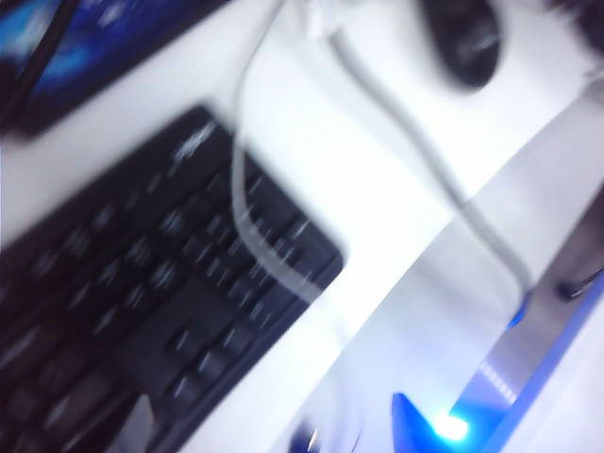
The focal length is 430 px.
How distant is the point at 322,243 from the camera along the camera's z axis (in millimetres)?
292

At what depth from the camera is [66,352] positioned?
230 millimetres

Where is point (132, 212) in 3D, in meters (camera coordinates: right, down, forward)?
(-0.104, -0.009, 0.251)

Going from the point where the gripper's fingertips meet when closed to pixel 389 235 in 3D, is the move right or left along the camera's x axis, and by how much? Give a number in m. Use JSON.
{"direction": "right", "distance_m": 0.070}

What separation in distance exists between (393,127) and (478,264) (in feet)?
0.528

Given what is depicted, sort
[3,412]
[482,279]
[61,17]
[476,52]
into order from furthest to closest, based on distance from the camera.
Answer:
1. [482,279]
2. [476,52]
3. [61,17]
4. [3,412]

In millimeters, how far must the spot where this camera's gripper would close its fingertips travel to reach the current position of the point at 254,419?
203

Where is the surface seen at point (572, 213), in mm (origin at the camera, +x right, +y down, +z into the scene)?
(278, -15, 457)

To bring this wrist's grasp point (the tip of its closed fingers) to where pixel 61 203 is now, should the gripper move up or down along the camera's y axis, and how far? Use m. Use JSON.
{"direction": "up", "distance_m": 0.051}

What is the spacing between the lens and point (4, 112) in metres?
0.244

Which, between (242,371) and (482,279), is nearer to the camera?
(242,371)

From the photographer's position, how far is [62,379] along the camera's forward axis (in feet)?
0.745

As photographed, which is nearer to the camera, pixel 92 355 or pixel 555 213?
pixel 92 355

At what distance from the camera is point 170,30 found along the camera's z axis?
0.287 m

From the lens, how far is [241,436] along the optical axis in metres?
0.273

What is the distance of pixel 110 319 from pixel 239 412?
0.329ft

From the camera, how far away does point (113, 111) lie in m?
0.272

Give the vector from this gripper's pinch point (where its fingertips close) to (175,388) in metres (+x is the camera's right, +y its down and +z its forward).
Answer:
(-0.068, 0.054, 0.152)

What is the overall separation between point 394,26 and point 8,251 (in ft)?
1.046

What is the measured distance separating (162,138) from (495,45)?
0.888ft

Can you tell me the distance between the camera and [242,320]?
0.265 meters

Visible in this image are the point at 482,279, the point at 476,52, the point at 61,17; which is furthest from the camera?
the point at 482,279

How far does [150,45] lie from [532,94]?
33.0 cm

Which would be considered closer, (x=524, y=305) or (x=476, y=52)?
(x=476, y=52)

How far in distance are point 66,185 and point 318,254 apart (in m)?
0.161

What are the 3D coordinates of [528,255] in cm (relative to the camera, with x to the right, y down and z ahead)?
(21.3, 2.7, 42.2)

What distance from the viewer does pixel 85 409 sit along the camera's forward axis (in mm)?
229
